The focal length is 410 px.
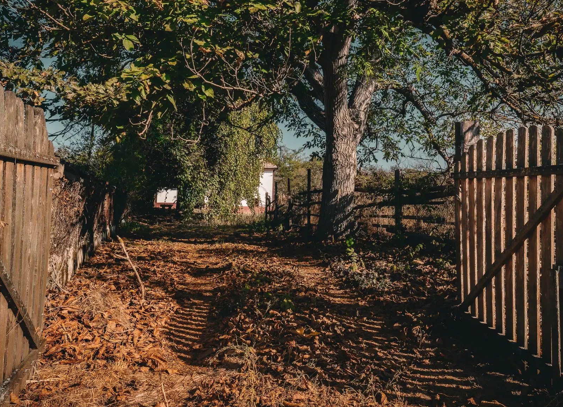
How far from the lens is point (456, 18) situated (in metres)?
6.91

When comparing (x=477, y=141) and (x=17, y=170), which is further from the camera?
(x=477, y=141)

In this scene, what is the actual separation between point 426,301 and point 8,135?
505 centimetres

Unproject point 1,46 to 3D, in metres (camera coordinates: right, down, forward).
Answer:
(-5.06, -2.84, 7.06)

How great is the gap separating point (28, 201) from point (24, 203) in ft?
0.30

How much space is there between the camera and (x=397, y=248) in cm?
874

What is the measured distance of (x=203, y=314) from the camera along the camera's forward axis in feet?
18.5

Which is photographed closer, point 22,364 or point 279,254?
point 22,364

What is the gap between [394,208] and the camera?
9487 mm

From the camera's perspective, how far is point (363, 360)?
4224mm

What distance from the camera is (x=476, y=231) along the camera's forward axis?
457 cm

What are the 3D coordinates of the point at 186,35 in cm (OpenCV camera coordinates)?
(-149, -263, 617)

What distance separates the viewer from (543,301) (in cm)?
354

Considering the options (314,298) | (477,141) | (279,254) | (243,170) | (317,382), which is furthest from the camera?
(243,170)

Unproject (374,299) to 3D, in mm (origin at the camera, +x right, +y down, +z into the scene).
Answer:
(1292, 1320, 5980)

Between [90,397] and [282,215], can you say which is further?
[282,215]

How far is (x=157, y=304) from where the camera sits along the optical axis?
583cm

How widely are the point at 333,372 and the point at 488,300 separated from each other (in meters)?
1.77

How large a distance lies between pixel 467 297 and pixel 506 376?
0.95m

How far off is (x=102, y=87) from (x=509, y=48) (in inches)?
249

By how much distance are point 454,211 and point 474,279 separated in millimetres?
918

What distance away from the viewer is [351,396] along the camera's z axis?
3557mm

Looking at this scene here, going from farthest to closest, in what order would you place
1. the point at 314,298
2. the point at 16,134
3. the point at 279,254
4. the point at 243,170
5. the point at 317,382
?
the point at 243,170 > the point at 279,254 > the point at 314,298 > the point at 317,382 > the point at 16,134
